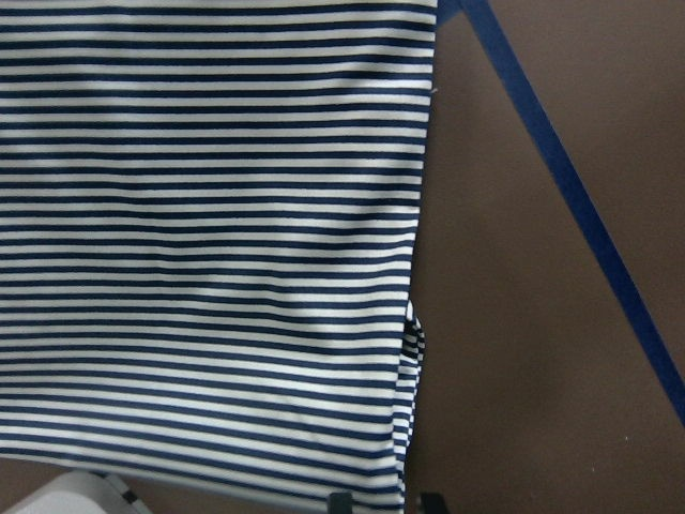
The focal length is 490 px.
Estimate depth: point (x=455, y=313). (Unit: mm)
233mm.

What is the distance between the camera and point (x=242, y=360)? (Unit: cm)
About 23.3cm from the camera.

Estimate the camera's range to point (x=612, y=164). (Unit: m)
About 0.220m from the camera.

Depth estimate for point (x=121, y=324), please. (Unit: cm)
The camera is 23.5cm from point (x=121, y=324).

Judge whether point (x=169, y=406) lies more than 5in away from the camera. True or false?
true

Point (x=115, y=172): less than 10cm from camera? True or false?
false

